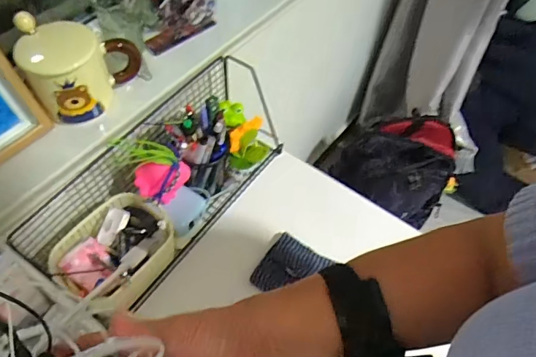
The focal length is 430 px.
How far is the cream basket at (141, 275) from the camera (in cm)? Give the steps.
Opposite edges: (154, 205), (73, 292)
Physical size ≈ 16.1 cm
Size in the image = √((154 - 73)² + (292 - 205)²) = 119 px
Distance from the camera = focal length × physical size / size in the image = 430 × 16.1 / 119 = 58.2 cm
